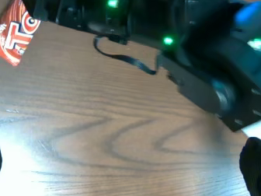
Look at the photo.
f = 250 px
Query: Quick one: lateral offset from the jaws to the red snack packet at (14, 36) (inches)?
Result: left by 5.0 inches
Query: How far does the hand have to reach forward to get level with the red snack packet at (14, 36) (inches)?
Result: 8.5 inches
